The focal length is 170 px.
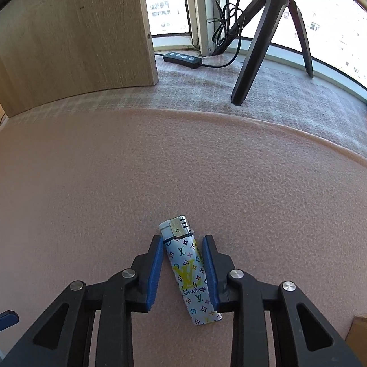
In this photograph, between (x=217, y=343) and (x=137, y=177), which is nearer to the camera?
(x=217, y=343)

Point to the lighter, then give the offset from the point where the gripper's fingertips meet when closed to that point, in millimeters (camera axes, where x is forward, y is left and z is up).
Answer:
[191, 271], offset (-23, -5, -12)

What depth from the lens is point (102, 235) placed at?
0.14 m

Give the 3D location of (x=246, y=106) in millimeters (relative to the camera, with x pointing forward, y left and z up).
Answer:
(178, -73, 90)

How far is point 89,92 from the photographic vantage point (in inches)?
9.22

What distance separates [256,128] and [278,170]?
0.05 m

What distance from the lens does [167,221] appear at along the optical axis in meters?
0.12

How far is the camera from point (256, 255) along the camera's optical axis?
4.50 inches

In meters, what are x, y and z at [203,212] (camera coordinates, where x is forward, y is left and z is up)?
(0.133, -0.016, -0.023)

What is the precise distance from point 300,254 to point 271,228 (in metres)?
0.04

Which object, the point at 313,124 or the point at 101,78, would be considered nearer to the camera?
the point at 313,124

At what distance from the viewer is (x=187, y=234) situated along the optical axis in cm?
11.6

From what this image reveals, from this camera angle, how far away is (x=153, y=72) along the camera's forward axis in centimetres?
19.7

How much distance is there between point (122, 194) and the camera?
0.486 ft

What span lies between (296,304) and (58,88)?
1.337 ft

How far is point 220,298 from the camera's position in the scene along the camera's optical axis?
6.2cm

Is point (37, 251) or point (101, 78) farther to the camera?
point (101, 78)

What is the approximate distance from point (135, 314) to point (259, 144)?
0.18 meters
